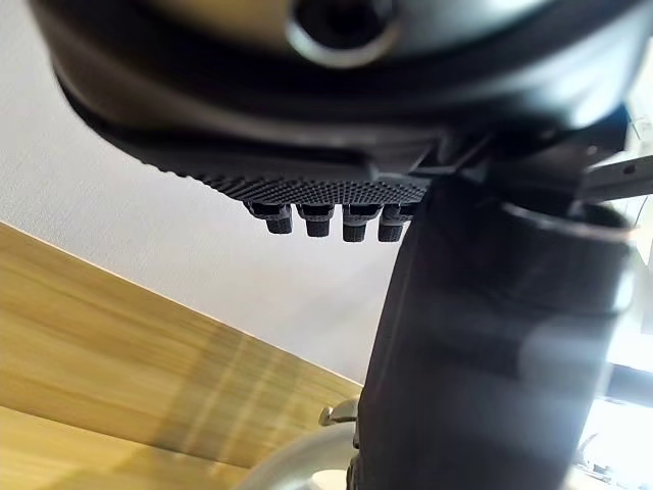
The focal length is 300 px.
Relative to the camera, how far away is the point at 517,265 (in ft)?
0.157

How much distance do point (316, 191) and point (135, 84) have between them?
3.8 cm

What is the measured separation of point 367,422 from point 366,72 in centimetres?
6.7

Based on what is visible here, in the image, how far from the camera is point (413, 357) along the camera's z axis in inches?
2.33

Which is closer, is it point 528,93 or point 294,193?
point 528,93

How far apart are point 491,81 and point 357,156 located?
2.2 cm

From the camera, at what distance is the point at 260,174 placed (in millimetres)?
61

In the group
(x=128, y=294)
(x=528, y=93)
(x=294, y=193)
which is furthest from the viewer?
(x=128, y=294)

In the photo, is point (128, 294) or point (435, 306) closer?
point (435, 306)

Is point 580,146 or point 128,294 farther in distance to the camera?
point 128,294

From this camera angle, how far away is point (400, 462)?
0.061 meters

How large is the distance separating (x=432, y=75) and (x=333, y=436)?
6.45 inches

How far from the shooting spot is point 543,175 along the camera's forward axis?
0.156 ft

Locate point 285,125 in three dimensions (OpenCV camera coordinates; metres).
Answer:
(-0.009, -0.022, 0.048)

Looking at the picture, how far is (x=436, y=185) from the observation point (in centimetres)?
5.7

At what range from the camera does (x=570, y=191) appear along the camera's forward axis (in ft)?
0.152

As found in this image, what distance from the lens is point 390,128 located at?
0.156 ft

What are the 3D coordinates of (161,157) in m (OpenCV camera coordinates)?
(-0.034, -0.019, 0.057)

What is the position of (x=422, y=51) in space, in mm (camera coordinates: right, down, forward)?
(11, -28, 40)

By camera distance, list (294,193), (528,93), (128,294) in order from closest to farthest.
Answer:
(528,93) < (294,193) < (128,294)

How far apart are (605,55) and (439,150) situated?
23 mm

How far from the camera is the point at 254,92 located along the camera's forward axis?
45mm
